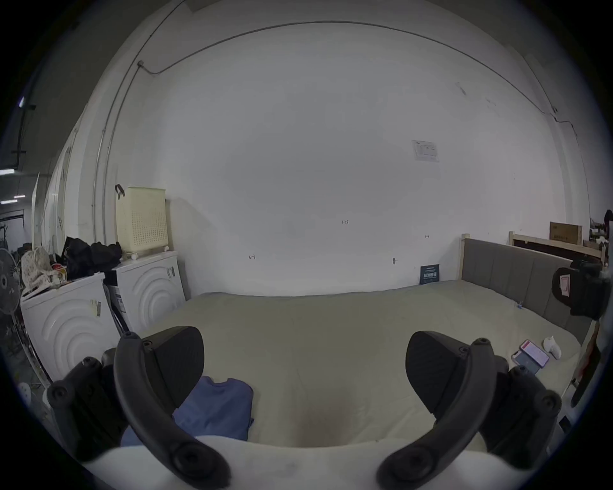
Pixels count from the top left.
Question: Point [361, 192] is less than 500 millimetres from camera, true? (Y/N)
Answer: N

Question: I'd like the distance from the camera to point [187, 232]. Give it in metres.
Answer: Its depth is about 1.227 metres.

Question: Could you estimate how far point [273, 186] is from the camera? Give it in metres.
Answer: It's roughly 1.134 metres from the lens.

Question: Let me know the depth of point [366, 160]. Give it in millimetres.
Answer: 1072 millimetres or so.

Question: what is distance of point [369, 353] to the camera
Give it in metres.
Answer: Roughly 0.542 metres.

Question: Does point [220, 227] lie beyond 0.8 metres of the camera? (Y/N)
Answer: Y

